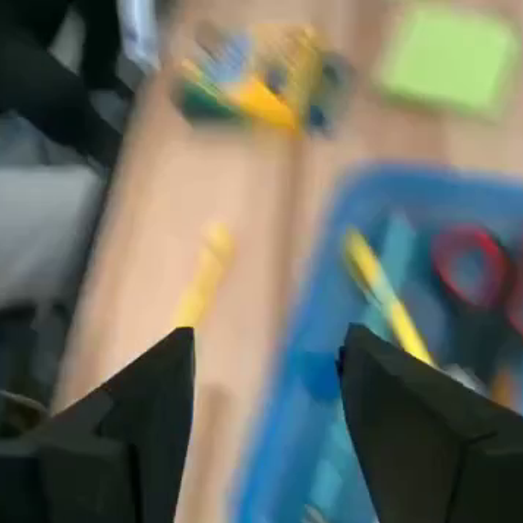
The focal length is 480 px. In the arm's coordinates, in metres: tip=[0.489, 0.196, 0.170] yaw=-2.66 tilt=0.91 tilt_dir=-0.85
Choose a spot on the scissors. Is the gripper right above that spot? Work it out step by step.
Scissors: at (510, 279)
Going straight down, the gripper lands at: (335, 452)
Error right in the image ≈ 0.100 m
Error up in the image ≈ 0.076 m
Image right, in the arm's axes = (cos(yaw), sin(yaw)) = (cos(-2.66), sin(-2.66)) = (-0.886, -0.463)
Image up, in the arm's axes = (-sin(yaw), cos(yaw)) = (0.463, -0.886)
Move = error right · image right + error up · image up = 0.100 · (-0.886, -0.463) + 0.076 · (0.463, -0.886) = (-0.053, -0.114) m
New position = tip + move = (0.489, 0.196) + (-0.053, -0.114) = (0.436, 0.082) m
Length of the move = √((-0.053)² + (-0.114)²) = 0.126 m
Lined up (within 0.02 m)? 0.126 ≥ 0.02, so no
